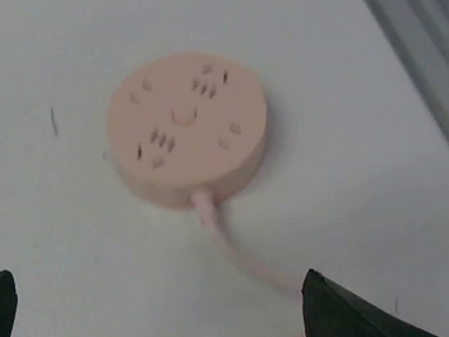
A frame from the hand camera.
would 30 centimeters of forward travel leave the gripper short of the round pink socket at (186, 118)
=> No.
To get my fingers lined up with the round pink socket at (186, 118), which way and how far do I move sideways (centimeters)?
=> 1.2 right
